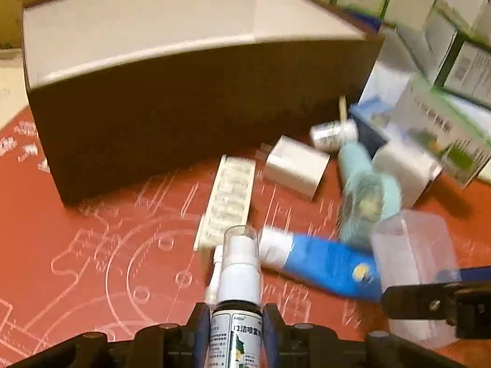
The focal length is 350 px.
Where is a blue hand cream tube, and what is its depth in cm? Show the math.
Location: (335, 267)
Opposite edges: (313, 285), (329, 240)
Apparent size = √((329 − 313)² + (285 − 240)²) = 48 px
Real size ≈ 3.7 cm
Depth = focal length × real size / apparent size = 350 × 3.7 / 48 = 27.0 cm
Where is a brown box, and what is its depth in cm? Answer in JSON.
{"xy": [149, 77], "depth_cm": 22.1}
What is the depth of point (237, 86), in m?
0.27
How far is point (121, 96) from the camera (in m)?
0.22
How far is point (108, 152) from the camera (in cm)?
25.5
